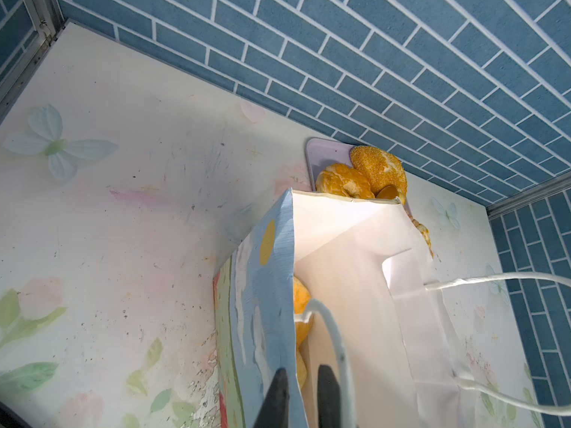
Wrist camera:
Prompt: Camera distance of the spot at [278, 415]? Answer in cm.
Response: 6.7cm

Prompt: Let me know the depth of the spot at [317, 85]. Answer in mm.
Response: 520mm

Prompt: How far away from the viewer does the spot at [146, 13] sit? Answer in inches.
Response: 17.8in

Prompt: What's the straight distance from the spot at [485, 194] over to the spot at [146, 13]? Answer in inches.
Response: 37.7in

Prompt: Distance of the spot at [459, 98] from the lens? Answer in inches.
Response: 20.0in

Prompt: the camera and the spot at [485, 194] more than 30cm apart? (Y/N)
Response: Y

